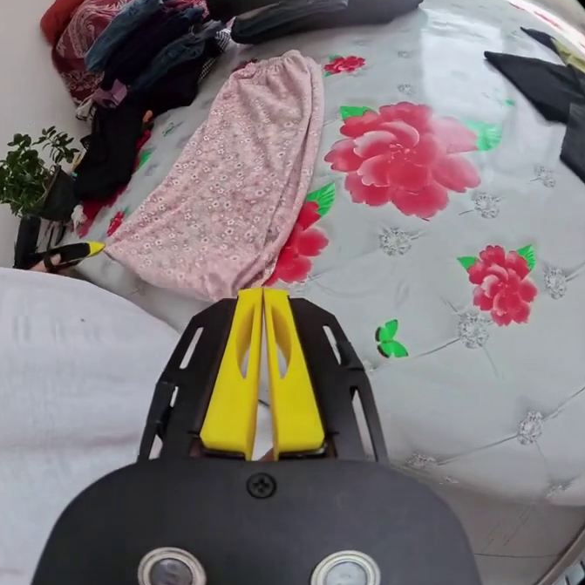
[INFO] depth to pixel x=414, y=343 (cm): 22
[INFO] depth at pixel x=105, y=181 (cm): 52
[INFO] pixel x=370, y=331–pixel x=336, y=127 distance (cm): 29
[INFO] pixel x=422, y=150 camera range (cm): 26
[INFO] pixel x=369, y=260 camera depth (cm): 26
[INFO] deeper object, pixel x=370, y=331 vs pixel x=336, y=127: pixel x=336, y=127
